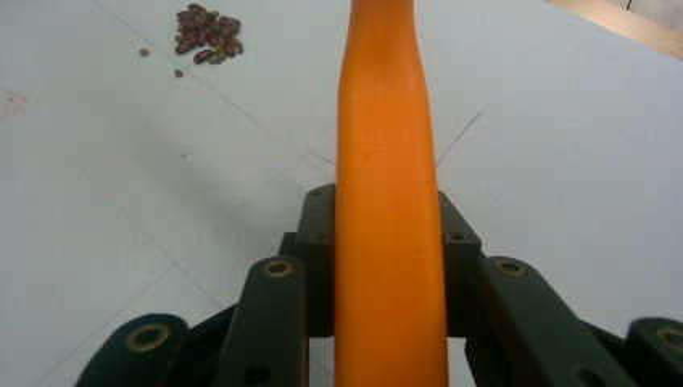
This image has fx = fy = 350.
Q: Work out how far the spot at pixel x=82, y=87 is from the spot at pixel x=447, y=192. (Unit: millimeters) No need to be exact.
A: Roughly 243 mm
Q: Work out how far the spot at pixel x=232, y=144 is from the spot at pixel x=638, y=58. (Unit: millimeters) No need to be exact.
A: Roughly 345 mm
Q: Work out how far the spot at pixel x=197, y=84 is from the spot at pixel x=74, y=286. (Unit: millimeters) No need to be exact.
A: Roughly 141 mm
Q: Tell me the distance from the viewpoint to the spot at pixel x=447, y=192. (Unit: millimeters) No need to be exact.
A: Roughly 214 mm
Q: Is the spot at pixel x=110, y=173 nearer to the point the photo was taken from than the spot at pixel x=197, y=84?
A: Yes
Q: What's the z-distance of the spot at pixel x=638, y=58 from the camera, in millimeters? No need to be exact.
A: Roughly 300 mm
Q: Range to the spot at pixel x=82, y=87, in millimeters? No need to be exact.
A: Roughly 226 mm
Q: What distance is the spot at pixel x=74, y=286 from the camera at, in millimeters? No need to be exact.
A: Roughly 165 mm
